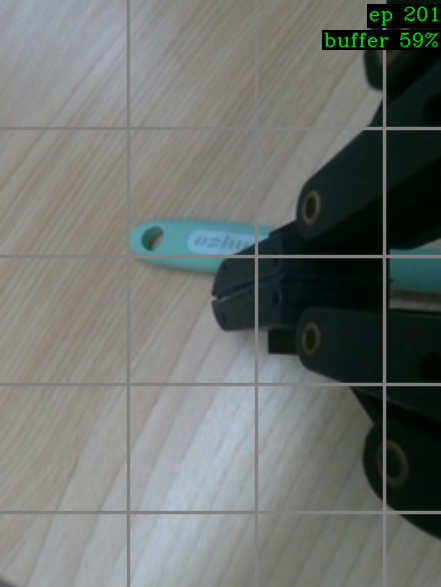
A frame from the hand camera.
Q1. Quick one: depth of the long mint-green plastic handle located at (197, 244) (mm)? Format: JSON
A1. {"answer_mm": 119}

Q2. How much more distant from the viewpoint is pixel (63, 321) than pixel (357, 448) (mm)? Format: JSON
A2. {"answer_mm": 32}

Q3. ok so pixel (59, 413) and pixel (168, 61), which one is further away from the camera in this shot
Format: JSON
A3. {"answer": "pixel (168, 61)"}

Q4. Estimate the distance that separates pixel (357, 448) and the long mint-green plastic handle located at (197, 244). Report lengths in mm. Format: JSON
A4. {"answer_mm": 71}

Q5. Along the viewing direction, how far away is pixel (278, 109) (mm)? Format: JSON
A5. {"answer_mm": 130}

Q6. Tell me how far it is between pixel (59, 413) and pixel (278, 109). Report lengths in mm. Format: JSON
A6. {"answer_mm": 118}

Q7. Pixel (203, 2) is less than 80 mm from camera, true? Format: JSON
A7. {"answer": false}

